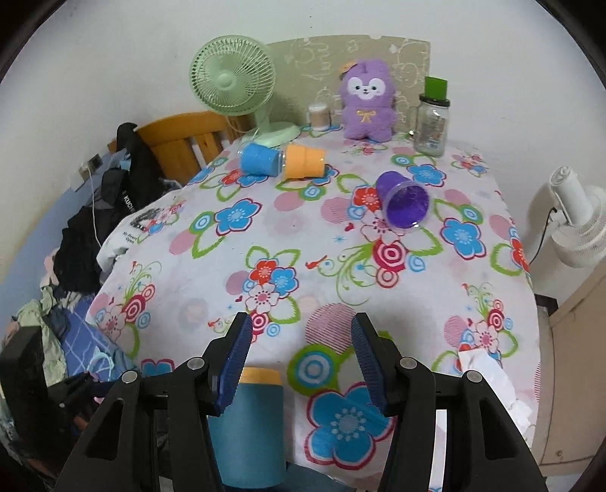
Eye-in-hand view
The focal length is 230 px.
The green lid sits 0.323 m from the camera.
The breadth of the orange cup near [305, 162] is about 0.075 m.
